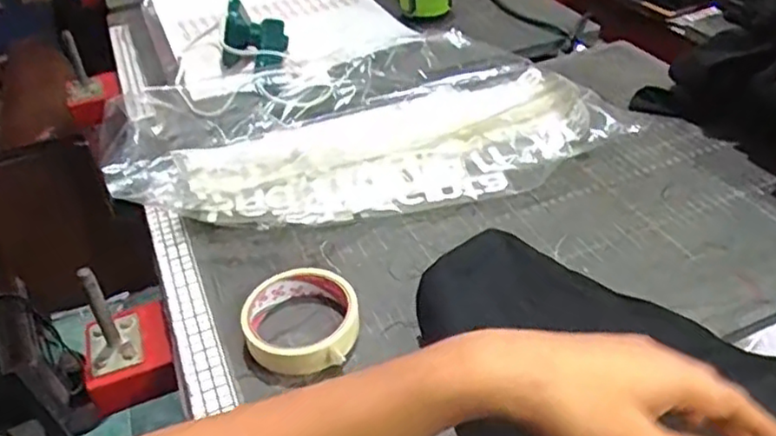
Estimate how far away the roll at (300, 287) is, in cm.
51.3
